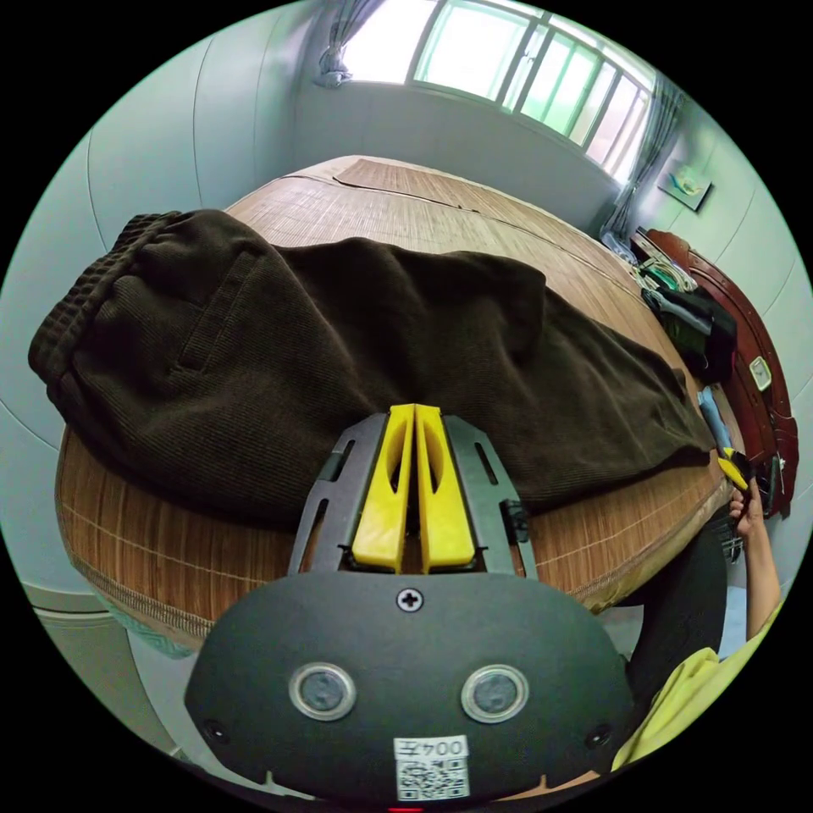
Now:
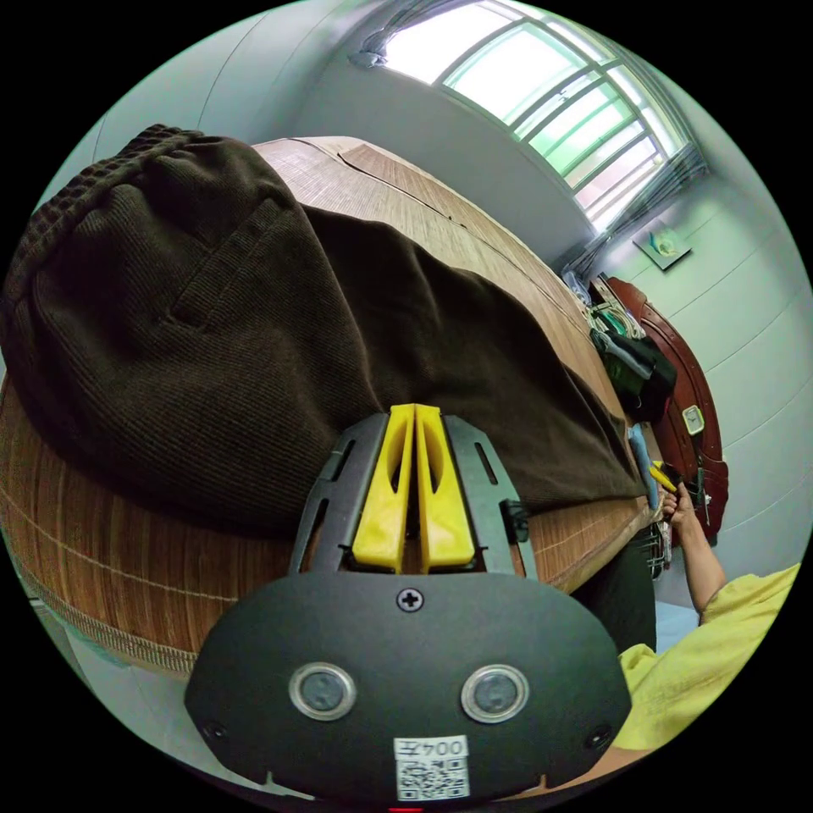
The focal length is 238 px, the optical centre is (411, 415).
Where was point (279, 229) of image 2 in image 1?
[255, 276]
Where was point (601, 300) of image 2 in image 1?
[646, 256]
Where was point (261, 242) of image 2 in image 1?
[241, 291]
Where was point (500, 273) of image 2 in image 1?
[522, 249]
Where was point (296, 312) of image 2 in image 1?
[279, 340]
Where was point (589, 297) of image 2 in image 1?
[633, 256]
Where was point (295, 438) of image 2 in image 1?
[272, 445]
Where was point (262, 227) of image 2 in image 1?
[240, 278]
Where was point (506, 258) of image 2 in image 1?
[528, 232]
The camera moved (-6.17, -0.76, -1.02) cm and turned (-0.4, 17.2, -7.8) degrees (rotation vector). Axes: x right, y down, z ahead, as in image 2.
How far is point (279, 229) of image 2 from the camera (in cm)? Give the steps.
In image 1: (255, 276)
Lens distortion: too large to triangulate
Estimated depth ≈ 12.7 cm
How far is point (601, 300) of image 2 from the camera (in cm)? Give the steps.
In image 1: (646, 256)
Lens distortion: too large to triangulate
Estimated depth ≈ 183.7 cm
